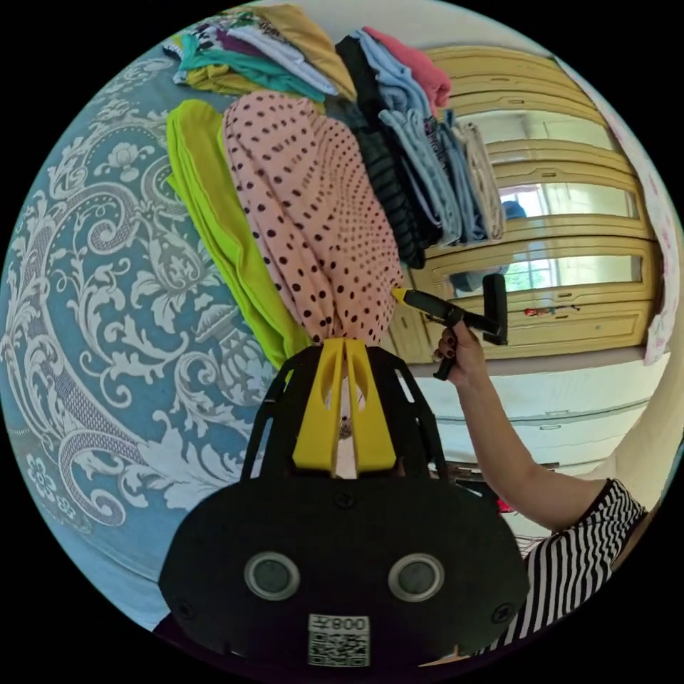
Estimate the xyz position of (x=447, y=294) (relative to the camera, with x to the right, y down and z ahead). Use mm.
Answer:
(598, -313, 1054)

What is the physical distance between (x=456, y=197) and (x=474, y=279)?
29.19 inches

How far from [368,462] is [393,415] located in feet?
0.074

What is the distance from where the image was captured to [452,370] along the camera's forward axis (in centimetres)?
28.1

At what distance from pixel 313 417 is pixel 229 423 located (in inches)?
4.16

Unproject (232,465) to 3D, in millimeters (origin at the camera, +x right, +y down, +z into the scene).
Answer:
(-93, 96, 132)

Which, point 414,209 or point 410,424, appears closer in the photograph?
point 410,424

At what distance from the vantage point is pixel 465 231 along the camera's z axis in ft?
1.238

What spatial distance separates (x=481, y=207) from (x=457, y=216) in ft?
0.206

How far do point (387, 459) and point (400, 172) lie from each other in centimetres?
55.1

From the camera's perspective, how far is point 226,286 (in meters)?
0.147

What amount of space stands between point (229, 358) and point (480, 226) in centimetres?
53.8

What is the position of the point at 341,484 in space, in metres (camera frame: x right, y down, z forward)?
(-0.001, 0.040, 0.050)

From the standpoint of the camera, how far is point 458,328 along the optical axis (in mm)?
250

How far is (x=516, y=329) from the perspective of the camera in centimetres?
93.3

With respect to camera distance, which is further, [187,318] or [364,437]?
[187,318]

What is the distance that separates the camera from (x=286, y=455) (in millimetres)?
62

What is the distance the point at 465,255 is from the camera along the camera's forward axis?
0.864m

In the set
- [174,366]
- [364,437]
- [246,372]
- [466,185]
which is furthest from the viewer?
[466,185]

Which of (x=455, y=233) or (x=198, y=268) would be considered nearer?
(x=198, y=268)

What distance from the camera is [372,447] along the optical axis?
0.066 m

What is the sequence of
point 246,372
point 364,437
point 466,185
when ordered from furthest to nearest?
point 466,185 > point 246,372 > point 364,437

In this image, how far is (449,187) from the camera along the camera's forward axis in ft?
1.090
